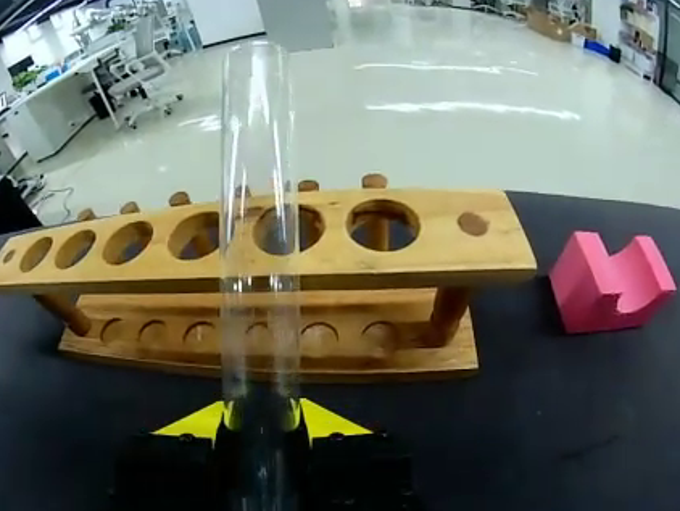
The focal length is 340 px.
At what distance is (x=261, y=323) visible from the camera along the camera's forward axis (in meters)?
0.085

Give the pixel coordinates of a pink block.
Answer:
(611, 281)

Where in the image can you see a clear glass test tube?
[258,226]

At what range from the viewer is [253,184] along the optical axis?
9.0 cm

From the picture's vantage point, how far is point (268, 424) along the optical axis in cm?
8.4

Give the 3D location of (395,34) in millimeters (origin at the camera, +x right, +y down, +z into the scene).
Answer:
(785, -2598, 3398)

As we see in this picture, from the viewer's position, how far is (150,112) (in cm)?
256.5

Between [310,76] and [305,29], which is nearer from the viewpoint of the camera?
[310,76]

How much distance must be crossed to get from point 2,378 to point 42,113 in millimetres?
3640

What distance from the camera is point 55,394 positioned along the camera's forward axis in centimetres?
14.4

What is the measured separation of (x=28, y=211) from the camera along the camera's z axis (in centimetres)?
126.3

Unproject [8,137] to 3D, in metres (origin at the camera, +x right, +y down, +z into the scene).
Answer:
(-3.518, -1.452, 2.242)

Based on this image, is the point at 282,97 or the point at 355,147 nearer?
the point at 282,97

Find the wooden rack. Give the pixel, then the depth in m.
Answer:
[422, 245], 0.095 m

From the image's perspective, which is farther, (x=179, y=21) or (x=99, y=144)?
(x=179, y=21)

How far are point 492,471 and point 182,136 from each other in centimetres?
246.7

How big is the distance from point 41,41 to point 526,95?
271.53 inches

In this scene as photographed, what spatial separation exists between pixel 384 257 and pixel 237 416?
6.0 cm

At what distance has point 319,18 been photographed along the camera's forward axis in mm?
2888

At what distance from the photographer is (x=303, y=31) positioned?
298.2 cm
